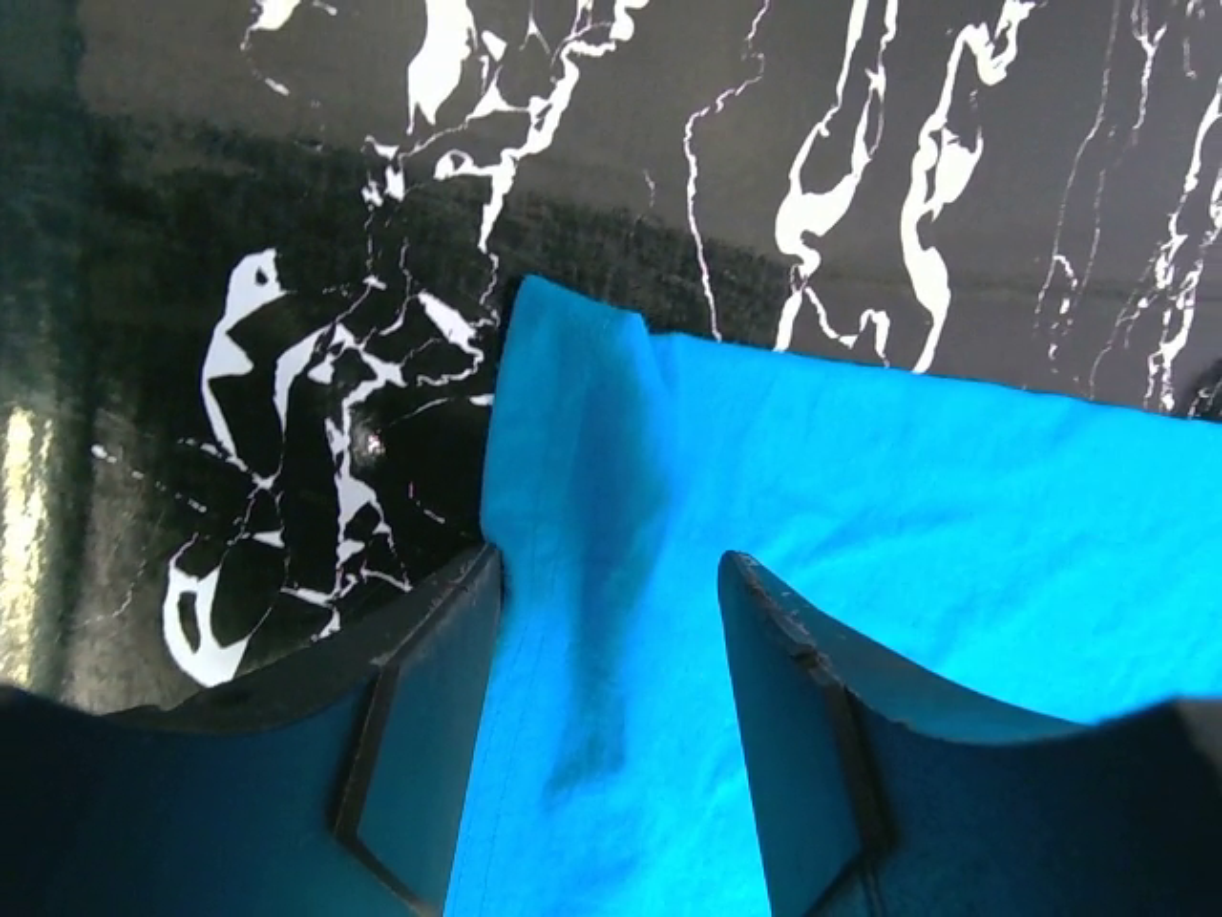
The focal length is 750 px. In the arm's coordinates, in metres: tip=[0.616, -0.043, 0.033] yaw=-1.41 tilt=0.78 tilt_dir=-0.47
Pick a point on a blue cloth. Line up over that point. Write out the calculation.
Blue cloth: pixel (1020, 539)
Spot straight below the gripper: (580, 545)
Error right in the picture ≈ 0.161 m
Error up in the picture ≈ -0.027 m
Picture right, in the arm's axes = (cos(yaw), sin(yaw)) = (cos(-1.41), sin(-1.41)) = (0.160, -0.987)
Picture up, in the arm's axes = (-sin(yaw), cos(yaw)) = (0.987, 0.160)
Move = error right · picture right + error up · picture up = 0.161 · (0.160, -0.987) + (-0.027) · (0.987, 0.160) = (-0.001, -0.163) m
New position = tip + move = (0.616, -0.043) + (-0.001, -0.163) = (0.615, -0.206) m
Distance to move = √((-0.001)² + (-0.163)²) = 0.163 m
Already lined up (within 0.02 m)? 0.163 ≥ 0.02, so no
